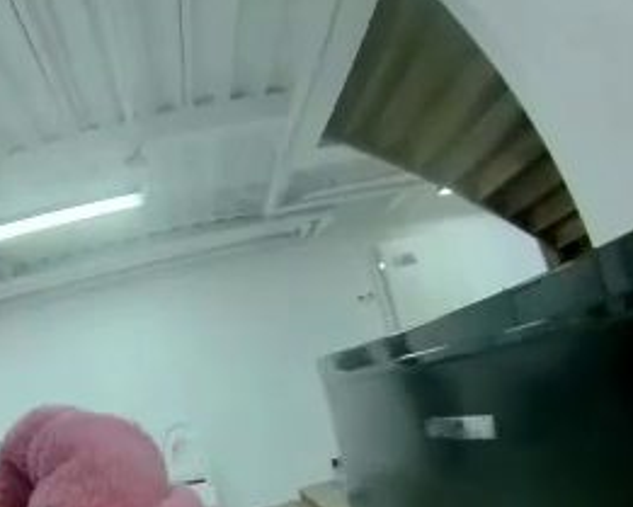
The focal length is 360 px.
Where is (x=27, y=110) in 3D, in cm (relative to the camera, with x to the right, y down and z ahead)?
(-148.5, -91.3, 161.1)

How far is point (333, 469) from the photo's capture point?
3.247m

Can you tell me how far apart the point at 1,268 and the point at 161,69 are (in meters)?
2.484

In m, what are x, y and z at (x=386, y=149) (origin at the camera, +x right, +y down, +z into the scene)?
(0.530, -0.750, 2.929)

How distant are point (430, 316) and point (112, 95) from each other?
3.587m

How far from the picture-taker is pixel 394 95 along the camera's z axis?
256.3 centimetres

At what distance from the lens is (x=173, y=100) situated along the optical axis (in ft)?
7.030

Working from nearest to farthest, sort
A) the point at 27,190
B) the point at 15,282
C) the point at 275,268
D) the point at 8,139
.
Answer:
the point at 8,139 → the point at 27,190 → the point at 15,282 → the point at 275,268

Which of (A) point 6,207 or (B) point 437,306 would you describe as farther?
(B) point 437,306

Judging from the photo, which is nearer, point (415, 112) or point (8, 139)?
point (8, 139)

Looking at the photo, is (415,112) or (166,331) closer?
(415,112)

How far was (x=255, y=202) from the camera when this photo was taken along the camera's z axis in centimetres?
365.4

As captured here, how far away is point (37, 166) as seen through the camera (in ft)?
5.980

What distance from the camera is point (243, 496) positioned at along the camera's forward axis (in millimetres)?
2866

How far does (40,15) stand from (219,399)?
10.233 ft

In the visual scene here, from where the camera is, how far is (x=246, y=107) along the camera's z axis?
238.2 centimetres

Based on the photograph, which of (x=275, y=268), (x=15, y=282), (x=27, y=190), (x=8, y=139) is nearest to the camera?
(x=8, y=139)

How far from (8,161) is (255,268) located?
97.31 inches

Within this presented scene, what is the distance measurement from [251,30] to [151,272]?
2.353 m

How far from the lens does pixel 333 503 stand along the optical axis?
262.1 cm

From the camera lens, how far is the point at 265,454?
10.096 ft

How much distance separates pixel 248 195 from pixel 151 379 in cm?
194.5

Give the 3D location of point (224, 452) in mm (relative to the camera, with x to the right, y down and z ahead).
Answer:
(-695, 1762, 2952)
